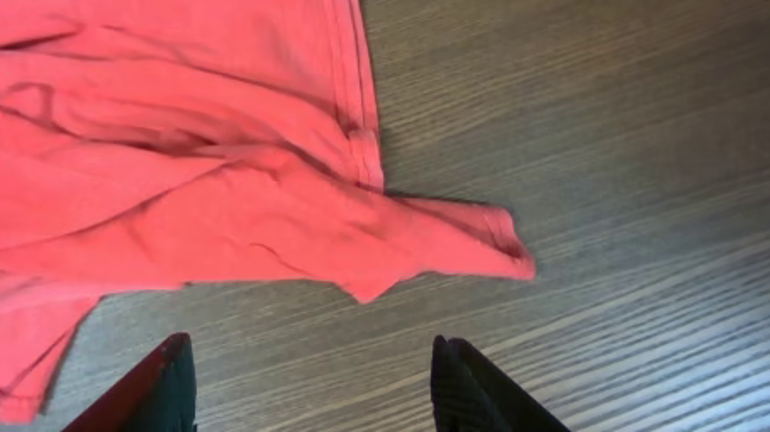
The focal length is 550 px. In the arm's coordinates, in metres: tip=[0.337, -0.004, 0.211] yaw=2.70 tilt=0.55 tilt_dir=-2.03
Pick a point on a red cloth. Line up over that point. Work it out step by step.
Red cloth: at (90, 136)
Spot straight below the gripper: (323, 267)
Offset right in the picture ≈ -0.138 m
Offset up in the picture ≈ 0.074 m
Picture right, in the arm's axes = (cos(yaw), sin(yaw)) = (cos(2.70), sin(2.70)) = (-0.904, 0.427)
Picture up, in the arm's axes = (-sin(yaw), cos(yaw)) = (-0.427, -0.904)
Move = offset right × picture right + offset up × picture up = -0.138 × (-0.904, 0.427) + 0.074 × (-0.427, -0.904) = (0.093, -0.126) m
New position = tip + move = (0.337, -0.004) + (0.093, -0.126) = (0.430, -0.130) m
Distance to move = √(0.093² + (-0.126)²) = 0.157 m
Already lined up (within 0.02 m)? 0.157 ≥ 0.02, so no
